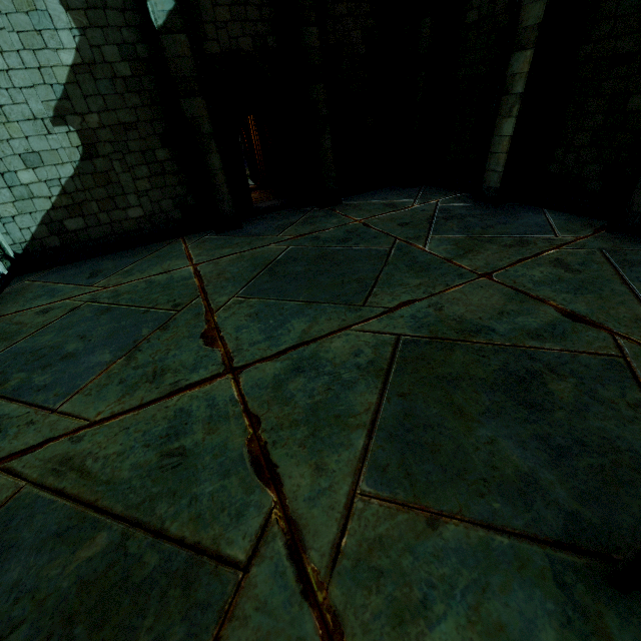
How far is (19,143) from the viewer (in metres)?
7.12

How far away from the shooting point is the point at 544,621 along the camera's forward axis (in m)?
1.89

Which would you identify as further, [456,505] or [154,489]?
[154,489]

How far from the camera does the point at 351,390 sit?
140 inches

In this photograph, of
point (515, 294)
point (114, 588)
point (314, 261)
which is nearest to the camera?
point (114, 588)

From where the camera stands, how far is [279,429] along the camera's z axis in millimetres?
3234

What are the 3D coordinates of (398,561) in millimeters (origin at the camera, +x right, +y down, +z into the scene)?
(535, 1662, 2211)

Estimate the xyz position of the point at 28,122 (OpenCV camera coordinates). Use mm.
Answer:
(-6416, -4347, 7043)

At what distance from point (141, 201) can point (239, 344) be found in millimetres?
6408

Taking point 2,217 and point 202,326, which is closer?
point 202,326

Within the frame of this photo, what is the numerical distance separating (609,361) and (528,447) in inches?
65.3

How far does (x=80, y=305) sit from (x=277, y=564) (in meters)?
6.05

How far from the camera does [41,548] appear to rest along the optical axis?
100 inches

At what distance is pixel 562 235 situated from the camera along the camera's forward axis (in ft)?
20.6

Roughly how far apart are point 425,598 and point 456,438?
127 centimetres

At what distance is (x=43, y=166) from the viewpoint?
24.4ft

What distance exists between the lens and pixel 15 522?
108 inches

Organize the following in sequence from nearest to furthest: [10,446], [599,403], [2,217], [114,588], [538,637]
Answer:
[538,637], [114,588], [599,403], [10,446], [2,217]

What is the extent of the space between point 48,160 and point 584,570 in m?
11.0

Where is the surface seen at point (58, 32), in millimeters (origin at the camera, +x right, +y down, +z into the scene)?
(-5475, -6019, 6699)

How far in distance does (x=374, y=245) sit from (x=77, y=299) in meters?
6.10

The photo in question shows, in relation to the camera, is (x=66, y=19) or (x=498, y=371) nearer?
(x=498, y=371)

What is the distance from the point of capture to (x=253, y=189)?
12844 millimetres
